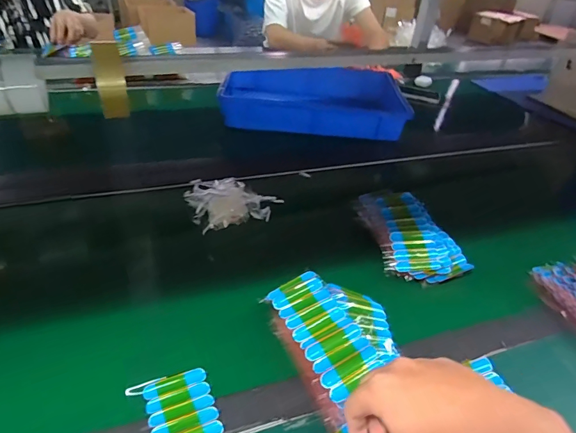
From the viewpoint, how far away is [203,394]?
1.333ft

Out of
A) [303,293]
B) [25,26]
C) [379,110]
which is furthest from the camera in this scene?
[25,26]

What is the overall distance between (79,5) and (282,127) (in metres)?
1.056

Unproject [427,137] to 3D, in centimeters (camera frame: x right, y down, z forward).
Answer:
(55.5, -31.3, 156.1)

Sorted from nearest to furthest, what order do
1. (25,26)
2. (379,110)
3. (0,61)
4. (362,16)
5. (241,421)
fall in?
(241,421) → (0,61) → (379,110) → (25,26) → (362,16)

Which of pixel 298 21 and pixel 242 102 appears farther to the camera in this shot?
pixel 298 21

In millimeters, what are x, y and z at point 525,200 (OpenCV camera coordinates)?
(566, -37, 937)

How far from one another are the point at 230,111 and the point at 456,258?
573mm

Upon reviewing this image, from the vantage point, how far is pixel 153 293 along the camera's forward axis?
0.787 meters

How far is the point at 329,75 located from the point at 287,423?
0.890 m

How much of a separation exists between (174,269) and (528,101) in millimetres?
1191

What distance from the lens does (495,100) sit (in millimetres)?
1311

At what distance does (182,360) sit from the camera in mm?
778

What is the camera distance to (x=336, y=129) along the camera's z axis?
2.959 ft

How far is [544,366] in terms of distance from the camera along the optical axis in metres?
0.490

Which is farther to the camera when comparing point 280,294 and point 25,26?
point 25,26

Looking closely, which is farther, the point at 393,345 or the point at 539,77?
the point at 539,77

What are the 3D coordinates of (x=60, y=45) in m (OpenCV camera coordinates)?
(-0.670, -0.502, 1.159)

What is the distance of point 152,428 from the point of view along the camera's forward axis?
371mm

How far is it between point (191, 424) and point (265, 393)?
0.077 m

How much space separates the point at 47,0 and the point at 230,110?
1.014 m

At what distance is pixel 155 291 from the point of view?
79.3 cm

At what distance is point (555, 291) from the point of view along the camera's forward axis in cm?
55.4
